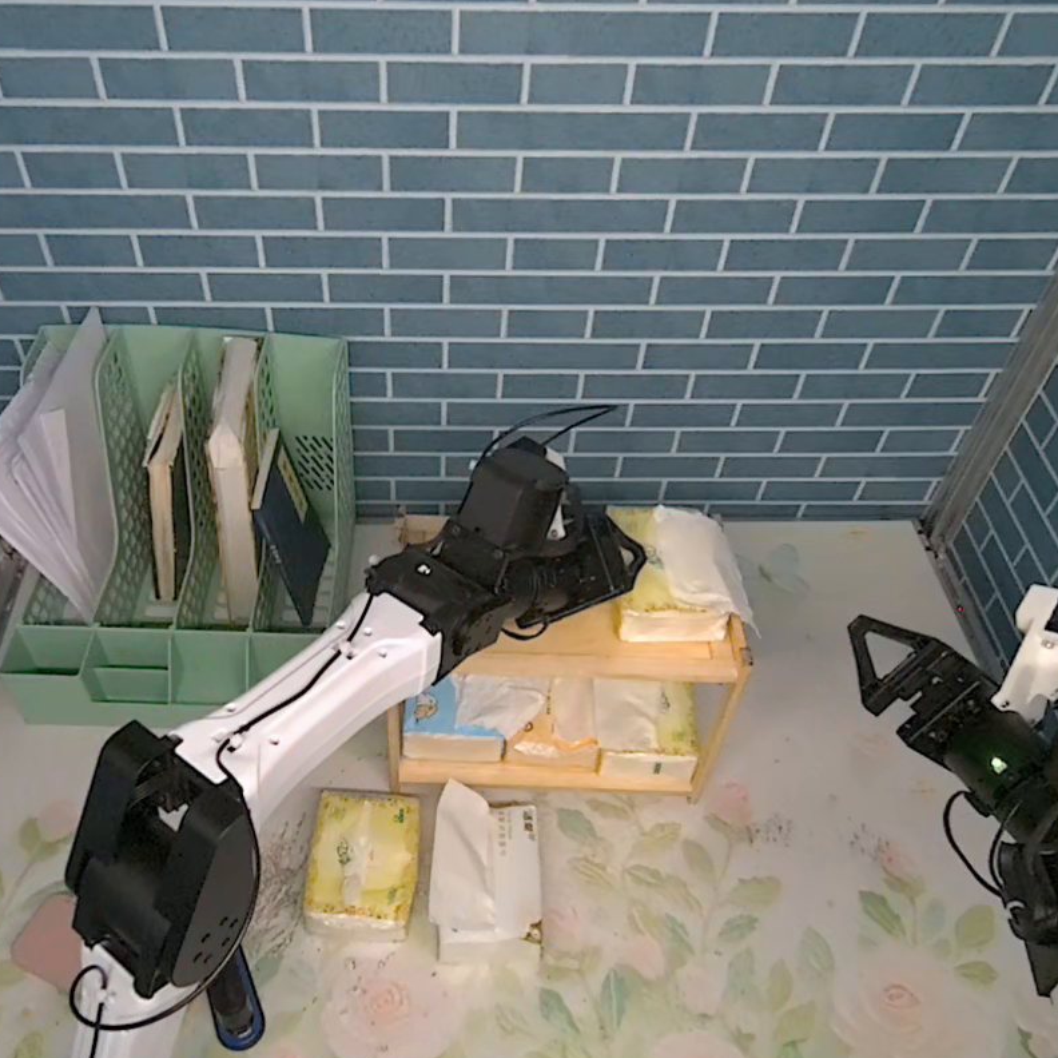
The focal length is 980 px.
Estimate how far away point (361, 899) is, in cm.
88.1
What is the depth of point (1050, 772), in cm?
58.4
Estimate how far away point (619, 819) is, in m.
0.981
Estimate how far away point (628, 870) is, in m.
0.945
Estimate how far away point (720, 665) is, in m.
0.834
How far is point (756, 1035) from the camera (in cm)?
85.0
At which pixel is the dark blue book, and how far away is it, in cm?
(287, 518), 110.7 cm
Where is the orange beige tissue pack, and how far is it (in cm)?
(540, 740), 96.0 cm
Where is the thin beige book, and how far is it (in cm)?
(164, 445), 101.3 cm
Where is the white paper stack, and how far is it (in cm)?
(43, 488), 92.9 cm
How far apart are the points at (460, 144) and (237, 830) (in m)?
0.688
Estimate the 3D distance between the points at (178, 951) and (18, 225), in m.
0.764
